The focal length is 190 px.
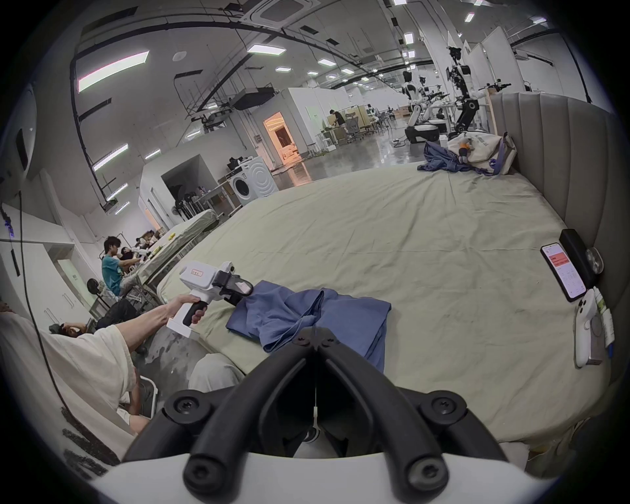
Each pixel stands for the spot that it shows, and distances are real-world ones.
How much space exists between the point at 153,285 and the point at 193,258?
1.053 meters

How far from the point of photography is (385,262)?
409 mm

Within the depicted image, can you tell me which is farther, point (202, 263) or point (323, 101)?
point (323, 101)

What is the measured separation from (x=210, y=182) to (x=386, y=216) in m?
7.806

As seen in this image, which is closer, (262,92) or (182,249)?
(182,249)

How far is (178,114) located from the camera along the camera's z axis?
4638 mm

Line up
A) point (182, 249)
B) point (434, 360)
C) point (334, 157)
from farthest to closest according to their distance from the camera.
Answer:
1. point (334, 157)
2. point (182, 249)
3. point (434, 360)

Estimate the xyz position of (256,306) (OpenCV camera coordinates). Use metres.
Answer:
(-0.138, 0.128, 0.418)

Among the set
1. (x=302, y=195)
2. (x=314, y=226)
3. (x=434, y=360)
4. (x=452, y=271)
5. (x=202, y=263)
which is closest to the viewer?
(x=434, y=360)

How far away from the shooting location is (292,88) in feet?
16.855

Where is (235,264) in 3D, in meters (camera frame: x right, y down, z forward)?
(-0.319, 0.048, 0.710)

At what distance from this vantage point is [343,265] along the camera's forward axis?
0.457 m

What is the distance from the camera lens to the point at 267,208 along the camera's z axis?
1177 millimetres

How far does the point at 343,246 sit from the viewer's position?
20.51 inches

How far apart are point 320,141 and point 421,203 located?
6.891 m

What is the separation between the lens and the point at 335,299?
365 mm

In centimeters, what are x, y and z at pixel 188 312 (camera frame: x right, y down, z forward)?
(-31.1, 14.8, 37.5)

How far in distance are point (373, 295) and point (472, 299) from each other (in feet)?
0.642

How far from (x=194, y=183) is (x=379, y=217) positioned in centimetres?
802.5

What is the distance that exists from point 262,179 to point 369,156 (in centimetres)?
220.3

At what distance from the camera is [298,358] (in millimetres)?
78

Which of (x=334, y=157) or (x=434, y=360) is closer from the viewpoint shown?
(x=434, y=360)

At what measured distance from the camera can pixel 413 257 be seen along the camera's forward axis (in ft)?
1.261
